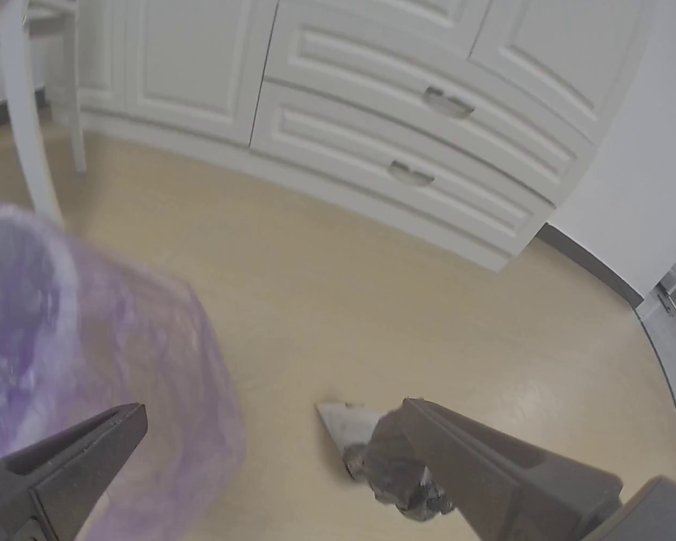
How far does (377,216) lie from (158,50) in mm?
720

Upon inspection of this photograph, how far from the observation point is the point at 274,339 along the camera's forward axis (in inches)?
15.76

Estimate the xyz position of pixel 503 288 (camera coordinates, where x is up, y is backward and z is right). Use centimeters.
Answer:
(-5.2, -79.5, 49.1)

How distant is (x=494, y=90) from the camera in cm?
51.1

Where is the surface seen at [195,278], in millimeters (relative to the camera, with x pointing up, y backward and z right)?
(-14, -417, -230)

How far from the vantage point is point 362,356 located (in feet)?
1.45

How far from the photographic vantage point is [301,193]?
29.08 inches

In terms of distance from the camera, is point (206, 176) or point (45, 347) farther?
point (206, 176)

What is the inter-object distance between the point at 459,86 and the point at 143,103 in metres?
0.78

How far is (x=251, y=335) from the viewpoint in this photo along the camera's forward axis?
390 mm

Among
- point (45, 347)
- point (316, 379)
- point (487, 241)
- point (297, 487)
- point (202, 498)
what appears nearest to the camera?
point (45, 347)

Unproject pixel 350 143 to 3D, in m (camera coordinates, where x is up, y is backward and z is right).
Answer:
(0.295, -0.631, 0.038)

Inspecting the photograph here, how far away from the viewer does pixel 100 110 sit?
56.9cm

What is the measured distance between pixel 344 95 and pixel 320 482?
0.68 m

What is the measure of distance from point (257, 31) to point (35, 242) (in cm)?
61.4

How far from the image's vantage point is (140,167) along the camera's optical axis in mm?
571

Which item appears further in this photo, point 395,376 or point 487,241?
point 487,241

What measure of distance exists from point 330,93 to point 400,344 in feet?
1.73

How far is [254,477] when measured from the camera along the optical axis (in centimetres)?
26.3

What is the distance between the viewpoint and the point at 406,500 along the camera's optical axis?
0.19 m

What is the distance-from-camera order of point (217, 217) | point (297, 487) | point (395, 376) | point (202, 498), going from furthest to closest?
point (217, 217) → point (395, 376) → point (297, 487) → point (202, 498)

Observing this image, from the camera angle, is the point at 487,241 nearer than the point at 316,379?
No

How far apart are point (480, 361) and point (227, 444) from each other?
0.49 meters
